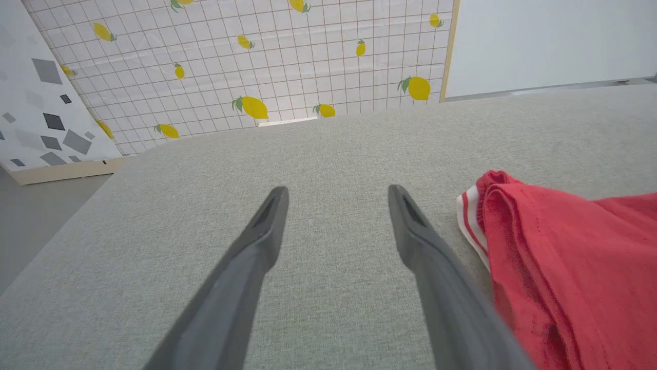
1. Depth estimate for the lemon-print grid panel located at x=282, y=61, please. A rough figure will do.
82 cm.
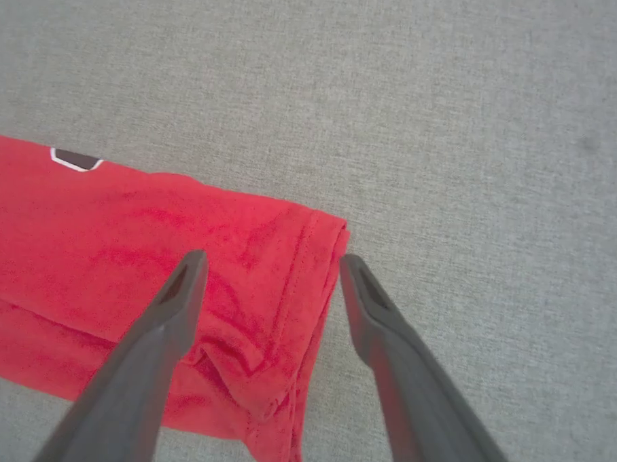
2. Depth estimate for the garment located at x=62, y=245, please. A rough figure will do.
18 cm.
